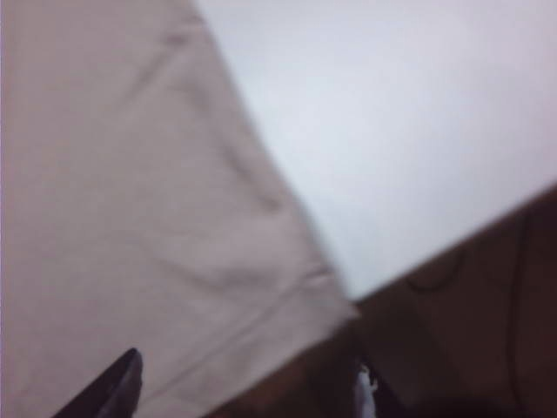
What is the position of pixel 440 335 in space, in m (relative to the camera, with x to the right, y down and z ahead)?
(0.326, 0.265, 0.825)

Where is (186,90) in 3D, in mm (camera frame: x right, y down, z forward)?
(-51, -61, 207)

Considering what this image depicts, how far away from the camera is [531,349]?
2.434ft

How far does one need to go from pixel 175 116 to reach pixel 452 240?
0.150m

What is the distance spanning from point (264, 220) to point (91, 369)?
5.44 inches

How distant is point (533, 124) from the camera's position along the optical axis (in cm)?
12.3

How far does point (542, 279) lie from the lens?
747 millimetres

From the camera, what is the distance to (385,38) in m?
0.153

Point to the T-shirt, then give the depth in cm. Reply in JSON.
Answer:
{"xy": [131, 218], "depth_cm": 21.7}

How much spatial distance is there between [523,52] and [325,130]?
0.234 feet

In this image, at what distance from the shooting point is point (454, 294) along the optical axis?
2.695 ft

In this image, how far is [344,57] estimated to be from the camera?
0.161 m

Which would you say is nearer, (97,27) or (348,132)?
(348,132)

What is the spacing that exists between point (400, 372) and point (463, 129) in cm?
83.8

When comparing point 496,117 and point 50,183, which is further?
point 50,183

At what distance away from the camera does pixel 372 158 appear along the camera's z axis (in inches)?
5.88

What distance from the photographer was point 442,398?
2.649 ft
